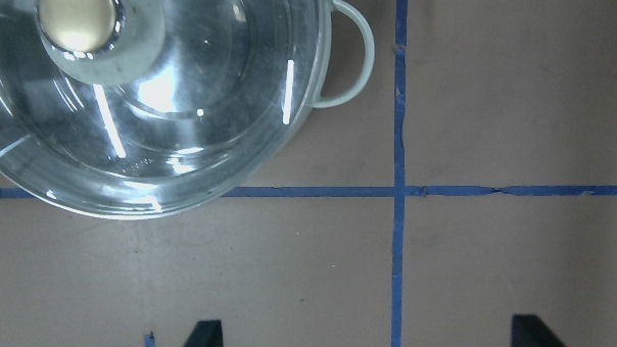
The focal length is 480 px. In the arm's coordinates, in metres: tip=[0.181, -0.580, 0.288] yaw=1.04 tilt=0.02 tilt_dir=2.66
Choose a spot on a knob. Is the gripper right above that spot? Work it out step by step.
Knob: at (77, 7)
Going straight down, the gripper lands at: (342, 188)
Error right in the image ≈ -0.132 m
Error up in the image ≈ 0.126 m
Image right, in the arm's axes = (cos(yaw), sin(yaw)) = (cos(1.04), sin(1.04)) = (0.506, 0.862)
Image up, in the arm's axes = (-sin(yaw), cos(yaw)) = (-0.862, 0.506)
Move = error right * image right + error up * image up = -0.132 * (0.506, 0.862) + 0.126 * (-0.862, 0.506) = (-0.175, -0.050) m
New position = tip + move = (0.181, -0.580) + (-0.175, -0.050) = (0.006, -0.630) m
Distance to move = sqrt((-0.175)^2 + (-0.050)^2) = 0.182 m
Lined up (within 0.02 m)? 0.182 >= 0.02, so no
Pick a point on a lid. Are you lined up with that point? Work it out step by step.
Lid: at (203, 84)
Going straight down, the gripper lands at: (342, 188)
Error right in the image ≈ -0.111 m
Error up in the image ≈ 0.097 m
Image right, in the arm's axes = (cos(yaw), sin(yaw)) = (cos(1.04), sin(1.04)) = (0.506, 0.862)
Image up, in the arm's axes = (-sin(yaw), cos(yaw)) = (-0.862, 0.506)
Move = error right * image right + error up * image up = -0.111 * (0.506, 0.862) + 0.097 * (-0.862, 0.506) = (-0.140, -0.047) m
New position = tip + move = (0.181, -0.580) + (-0.140, -0.047) = (0.041, -0.627) m
Distance to move = sqrt((-0.140)^2 + (-0.047)^2) = 0.148 m
Lined up (within 0.02 m)? 0.148 >= 0.02, so no
